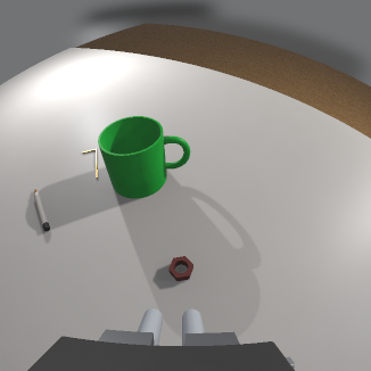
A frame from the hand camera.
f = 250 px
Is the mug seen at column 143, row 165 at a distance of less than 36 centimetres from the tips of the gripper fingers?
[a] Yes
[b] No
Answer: [a] Yes
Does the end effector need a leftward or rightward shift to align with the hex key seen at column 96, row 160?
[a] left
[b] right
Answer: [a] left
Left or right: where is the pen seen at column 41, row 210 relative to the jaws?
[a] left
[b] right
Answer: [a] left
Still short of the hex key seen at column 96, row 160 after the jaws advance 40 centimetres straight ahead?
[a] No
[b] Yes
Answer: [a] No
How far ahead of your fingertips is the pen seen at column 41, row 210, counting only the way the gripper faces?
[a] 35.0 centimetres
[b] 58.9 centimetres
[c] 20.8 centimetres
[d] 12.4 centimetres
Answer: [c] 20.8 centimetres
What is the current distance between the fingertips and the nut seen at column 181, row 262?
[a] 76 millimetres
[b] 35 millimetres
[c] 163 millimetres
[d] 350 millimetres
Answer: [c] 163 millimetres
